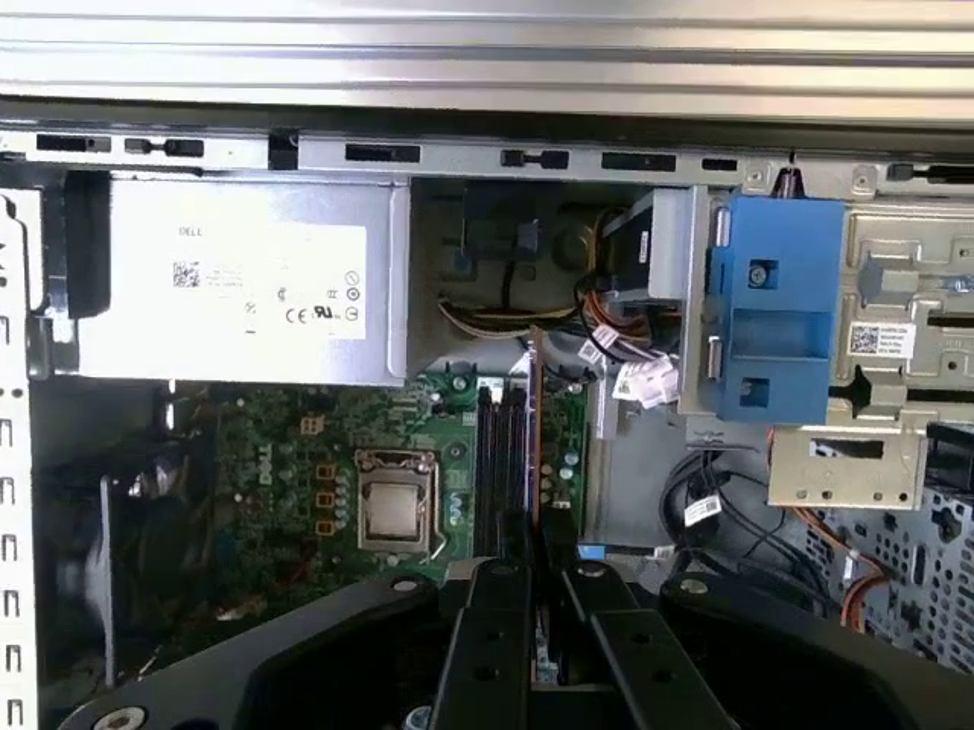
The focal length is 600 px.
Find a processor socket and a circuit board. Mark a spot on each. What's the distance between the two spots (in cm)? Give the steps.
Processor socket: pixel (397, 479), depth ≈ 38.1 cm
Circuit board: pixel (346, 482), depth ≈ 38.4 cm
Difference across the image ≈ 3.4 cm
Depth difference = 38.4 − 38.1 = 0.3 cm
Distance = √(difference across the image² + depth difference²) = √(3.4² + 0.3²) = 3.4 cm
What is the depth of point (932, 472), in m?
0.27
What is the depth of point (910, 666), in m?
0.08
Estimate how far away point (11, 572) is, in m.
0.23
